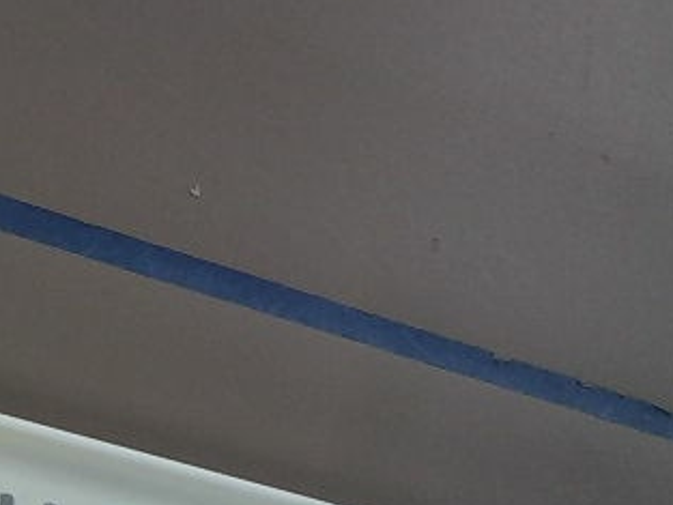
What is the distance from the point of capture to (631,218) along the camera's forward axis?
1.141 feet

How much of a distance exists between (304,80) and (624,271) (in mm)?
125

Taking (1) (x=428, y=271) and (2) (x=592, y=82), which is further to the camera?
(2) (x=592, y=82)

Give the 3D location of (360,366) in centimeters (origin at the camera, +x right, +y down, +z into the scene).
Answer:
(0.7, 3.4, 30.3)

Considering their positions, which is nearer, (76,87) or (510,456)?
(76,87)

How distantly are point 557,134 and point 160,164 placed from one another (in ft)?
0.444

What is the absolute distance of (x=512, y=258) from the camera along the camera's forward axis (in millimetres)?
328

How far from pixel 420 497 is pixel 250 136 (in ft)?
0.396

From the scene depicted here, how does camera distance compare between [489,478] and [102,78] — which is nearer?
[102,78]

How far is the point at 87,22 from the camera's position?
291 millimetres

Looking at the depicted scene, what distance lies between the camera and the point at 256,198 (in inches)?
11.82

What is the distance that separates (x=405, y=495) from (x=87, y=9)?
17.2 centimetres

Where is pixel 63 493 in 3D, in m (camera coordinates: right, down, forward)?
(-0.074, 0.065, 0.262)

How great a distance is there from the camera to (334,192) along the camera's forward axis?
310 mm

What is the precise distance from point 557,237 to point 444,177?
4.4 cm

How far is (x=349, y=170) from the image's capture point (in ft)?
1.027

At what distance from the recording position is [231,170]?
0.981ft

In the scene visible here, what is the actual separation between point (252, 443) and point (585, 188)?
0.143m

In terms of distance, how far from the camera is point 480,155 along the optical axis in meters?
0.331

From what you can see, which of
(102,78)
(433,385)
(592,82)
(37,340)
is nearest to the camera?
(37,340)

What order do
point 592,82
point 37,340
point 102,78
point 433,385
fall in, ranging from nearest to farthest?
point 37,340
point 102,78
point 433,385
point 592,82

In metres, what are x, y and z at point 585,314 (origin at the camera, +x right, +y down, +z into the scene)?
(0.081, 0.021, 0.335)

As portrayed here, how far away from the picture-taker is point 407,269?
0.314 metres
